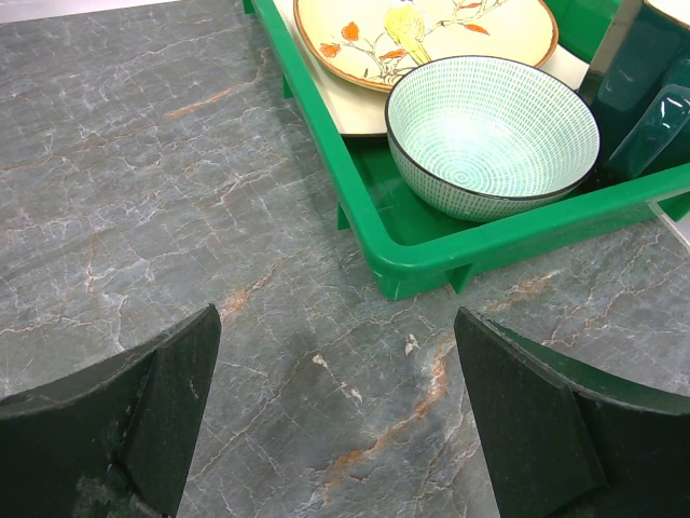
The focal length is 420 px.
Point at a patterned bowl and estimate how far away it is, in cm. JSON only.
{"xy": [492, 139], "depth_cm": 25.9}
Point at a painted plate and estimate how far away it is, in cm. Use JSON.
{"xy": [370, 42], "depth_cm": 32.2}
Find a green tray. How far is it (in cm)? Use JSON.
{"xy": [417, 250], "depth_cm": 17.5}
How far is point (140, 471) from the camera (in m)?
0.090
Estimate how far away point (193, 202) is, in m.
0.266
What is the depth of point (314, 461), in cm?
18.8
